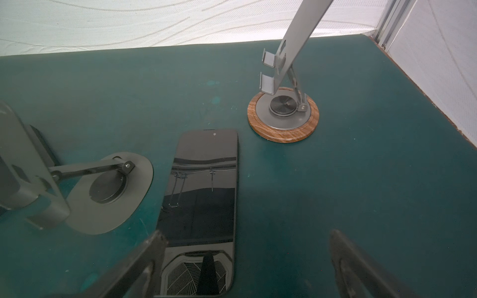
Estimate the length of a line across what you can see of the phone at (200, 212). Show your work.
True size ≈ 7.4 cm
Edge pixels: (160, 210), (235, 214)
Size in pixels = √((235 − 160)² + (214 − 210)²) = 75 px
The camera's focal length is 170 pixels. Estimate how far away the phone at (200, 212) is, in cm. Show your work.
Depth = focal length × true size ÷ size in pixels = 170 × 7.4 ÷ 75 = 16.8 cm
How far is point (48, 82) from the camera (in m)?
0.304
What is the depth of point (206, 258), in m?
0.139
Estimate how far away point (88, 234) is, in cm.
15.6
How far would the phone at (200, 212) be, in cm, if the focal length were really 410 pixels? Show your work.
Depth = focal length × true size ÷ size in pixels = 410 × 7.4 ÷ 75 = 40.5 cm
